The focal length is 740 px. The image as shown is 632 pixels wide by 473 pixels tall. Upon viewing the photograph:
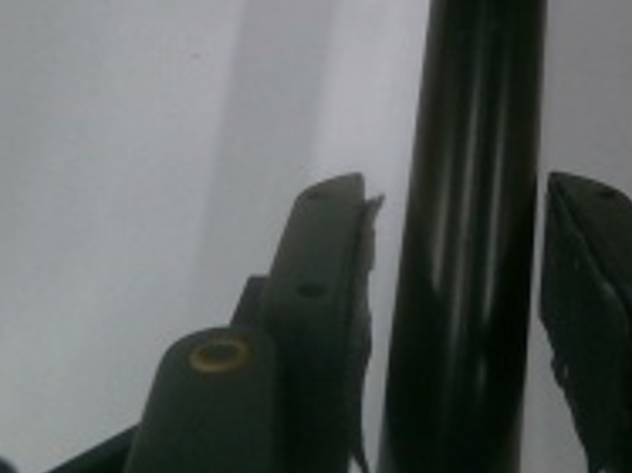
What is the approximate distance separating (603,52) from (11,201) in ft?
0.434

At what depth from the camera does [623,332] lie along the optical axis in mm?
71

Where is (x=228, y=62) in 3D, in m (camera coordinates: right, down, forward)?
(-0.019, -0.038, 0.162)

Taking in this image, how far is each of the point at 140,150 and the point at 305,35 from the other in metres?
0.044

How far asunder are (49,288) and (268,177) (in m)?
0.049

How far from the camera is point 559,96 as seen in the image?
158 mm

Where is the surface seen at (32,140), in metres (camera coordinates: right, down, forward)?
(-0.059, -0.021, 0.159)

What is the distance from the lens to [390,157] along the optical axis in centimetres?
15.7

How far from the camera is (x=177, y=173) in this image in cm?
15.7

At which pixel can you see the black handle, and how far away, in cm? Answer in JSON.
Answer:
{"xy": [481, 204], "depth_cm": 8.1}

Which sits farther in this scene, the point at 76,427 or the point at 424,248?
the point at 76,427

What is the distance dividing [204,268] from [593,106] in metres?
0.091

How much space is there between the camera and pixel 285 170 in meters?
0.157

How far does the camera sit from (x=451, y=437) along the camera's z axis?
79 mm

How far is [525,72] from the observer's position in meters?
0.083

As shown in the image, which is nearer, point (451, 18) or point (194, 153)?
point (451, 18)

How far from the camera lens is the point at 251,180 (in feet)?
0.513
